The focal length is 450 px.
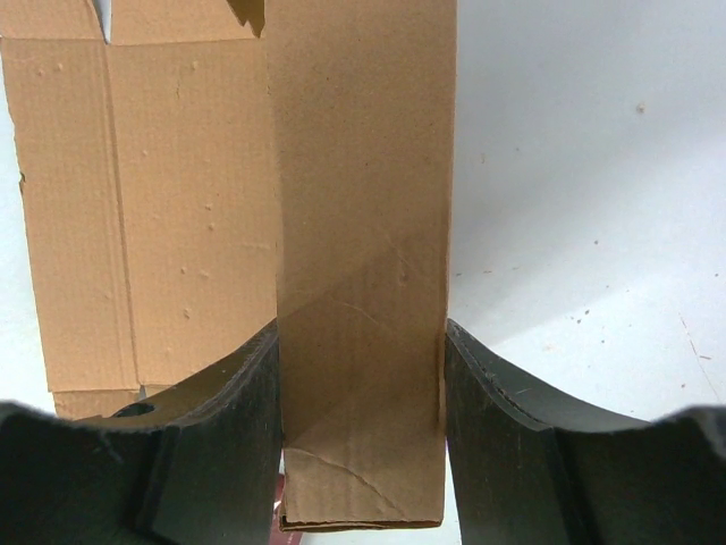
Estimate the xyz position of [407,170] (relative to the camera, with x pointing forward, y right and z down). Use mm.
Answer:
(129, 12, -28)

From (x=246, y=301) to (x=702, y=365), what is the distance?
0.263 m

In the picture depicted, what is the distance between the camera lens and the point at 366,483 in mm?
140

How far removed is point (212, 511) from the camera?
71mm

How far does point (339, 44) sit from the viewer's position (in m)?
0.123

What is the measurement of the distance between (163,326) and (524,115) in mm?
221

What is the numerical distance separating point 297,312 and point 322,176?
4.1 centimetres

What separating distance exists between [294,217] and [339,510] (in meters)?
0.094

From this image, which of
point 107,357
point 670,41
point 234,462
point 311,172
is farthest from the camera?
point 107,357

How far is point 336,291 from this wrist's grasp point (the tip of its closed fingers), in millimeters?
21

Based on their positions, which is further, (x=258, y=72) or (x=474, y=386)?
(x=258, y=72)

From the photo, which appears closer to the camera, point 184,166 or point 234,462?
point 234,462

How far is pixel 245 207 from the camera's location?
9.00 inches

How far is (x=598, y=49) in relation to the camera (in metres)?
0.216

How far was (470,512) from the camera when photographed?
0.308 feet

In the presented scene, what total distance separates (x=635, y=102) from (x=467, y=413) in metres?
0.205

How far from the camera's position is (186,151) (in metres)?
0.225

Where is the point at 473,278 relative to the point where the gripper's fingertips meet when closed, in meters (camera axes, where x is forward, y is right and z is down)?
(0.093, 0.059, -0.010)

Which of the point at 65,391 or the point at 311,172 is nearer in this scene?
the point at 311,172

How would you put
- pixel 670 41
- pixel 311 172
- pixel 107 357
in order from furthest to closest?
pixel 107 357 → pixel 670 41 → pixel 311 172

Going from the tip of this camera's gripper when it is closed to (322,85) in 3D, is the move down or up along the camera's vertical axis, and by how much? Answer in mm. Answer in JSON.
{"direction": "up", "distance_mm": 67}

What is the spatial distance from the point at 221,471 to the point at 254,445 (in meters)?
0.019

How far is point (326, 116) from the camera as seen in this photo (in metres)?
0.125

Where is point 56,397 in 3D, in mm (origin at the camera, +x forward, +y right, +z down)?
(246, -177, 75)

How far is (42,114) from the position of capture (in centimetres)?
22.0

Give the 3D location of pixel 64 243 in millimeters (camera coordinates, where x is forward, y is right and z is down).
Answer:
(234, -162, -12)

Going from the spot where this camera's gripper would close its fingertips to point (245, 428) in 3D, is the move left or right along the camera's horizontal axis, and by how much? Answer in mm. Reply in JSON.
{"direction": "left", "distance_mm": 22}
